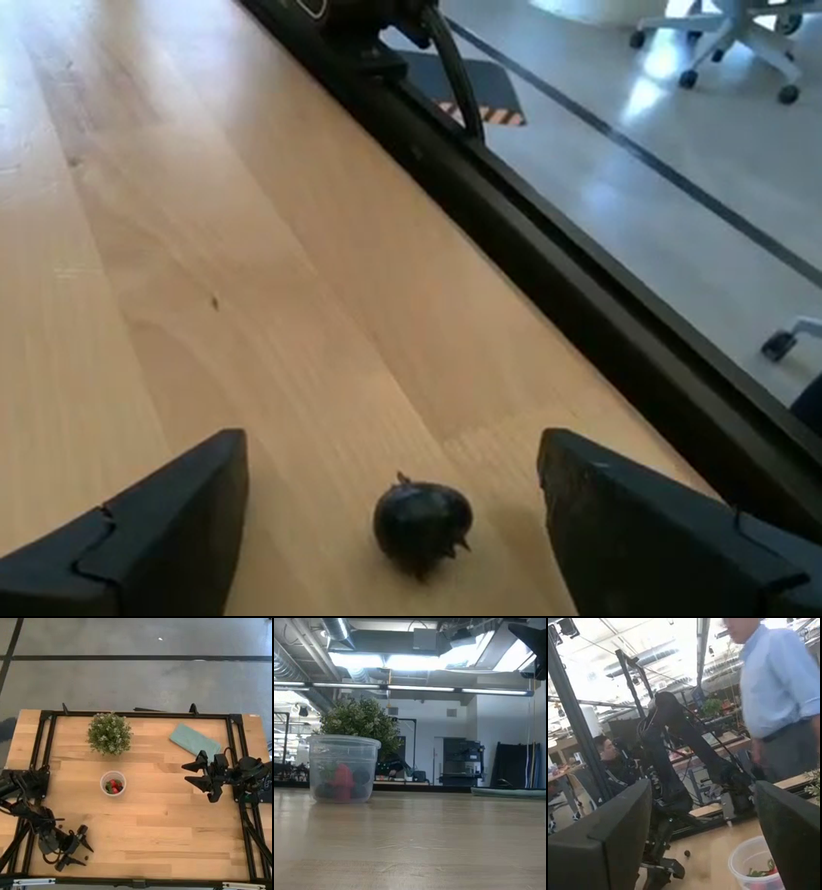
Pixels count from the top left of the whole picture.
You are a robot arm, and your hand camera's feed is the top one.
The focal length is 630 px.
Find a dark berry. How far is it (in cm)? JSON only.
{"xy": [423, 526], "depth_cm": 9.8}
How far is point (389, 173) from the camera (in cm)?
18.6
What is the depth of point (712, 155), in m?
1.907
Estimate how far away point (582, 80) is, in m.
2.201
